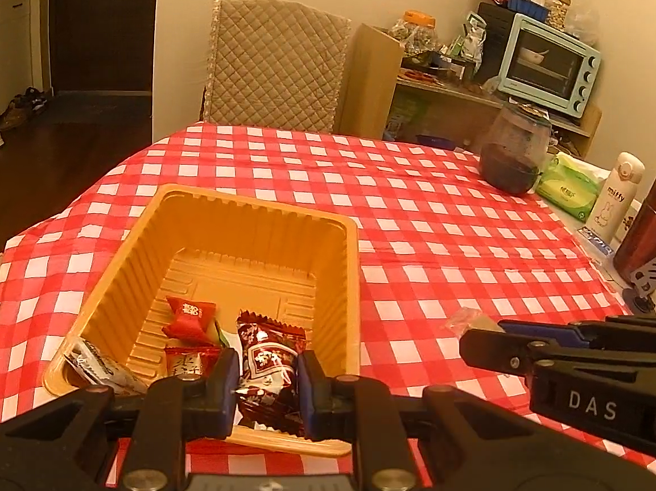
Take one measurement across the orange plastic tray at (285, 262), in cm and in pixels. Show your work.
True span ≈ 23.2 cm
Edges: (92, 291), (357, 272)
Span in pixels = √((357 - 92)² + (291 - 272)²) = 266 px
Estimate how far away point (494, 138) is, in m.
0.713
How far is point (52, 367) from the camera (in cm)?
25.9
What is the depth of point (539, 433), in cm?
6.5
